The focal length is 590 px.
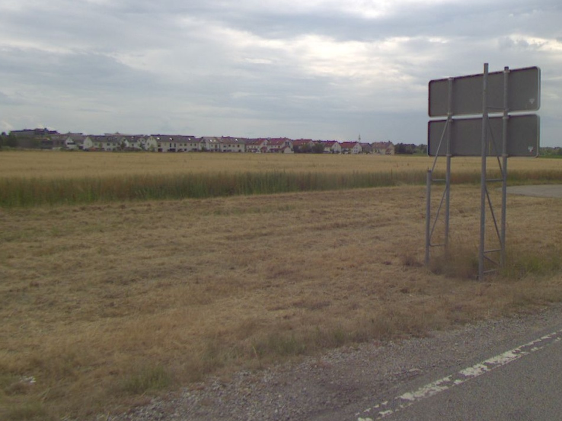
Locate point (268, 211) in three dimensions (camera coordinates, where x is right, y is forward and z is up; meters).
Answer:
(-0.31, 16.62, 0.00)

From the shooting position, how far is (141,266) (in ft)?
29.8

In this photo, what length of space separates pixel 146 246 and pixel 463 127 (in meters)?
5.85

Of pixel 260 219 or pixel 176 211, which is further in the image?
pixel 176 211

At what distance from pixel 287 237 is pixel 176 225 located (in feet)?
9.36

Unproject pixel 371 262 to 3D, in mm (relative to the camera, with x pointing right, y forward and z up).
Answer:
(1445, 9237, -787)

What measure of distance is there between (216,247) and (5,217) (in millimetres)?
7010

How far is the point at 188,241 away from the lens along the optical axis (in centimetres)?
1101

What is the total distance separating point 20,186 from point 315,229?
33.4 feet

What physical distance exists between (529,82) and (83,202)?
14264 millimetres

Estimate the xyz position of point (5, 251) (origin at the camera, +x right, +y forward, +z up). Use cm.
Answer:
(-443, 1005, -63)

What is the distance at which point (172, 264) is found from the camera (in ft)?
30.2

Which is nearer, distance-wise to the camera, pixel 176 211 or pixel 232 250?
pixel 232 250

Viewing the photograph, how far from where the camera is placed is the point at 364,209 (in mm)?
16551

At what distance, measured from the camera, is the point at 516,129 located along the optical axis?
823 centimetres

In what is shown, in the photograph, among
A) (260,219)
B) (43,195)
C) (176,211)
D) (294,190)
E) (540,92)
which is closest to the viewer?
(540,92)

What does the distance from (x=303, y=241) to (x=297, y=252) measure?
3.17 feet

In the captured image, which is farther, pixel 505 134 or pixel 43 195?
pixel 43 195

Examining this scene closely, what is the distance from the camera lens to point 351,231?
1288cm

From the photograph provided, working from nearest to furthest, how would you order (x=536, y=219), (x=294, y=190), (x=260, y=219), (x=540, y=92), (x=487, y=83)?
(x=540, y=92), (x=487, y=83), (x=260, y=219), (x=536, y=219), (x=294, y=190)

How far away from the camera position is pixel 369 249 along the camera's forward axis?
1044cm

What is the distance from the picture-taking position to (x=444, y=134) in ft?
30.6

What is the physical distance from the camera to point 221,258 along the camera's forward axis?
9783 mm
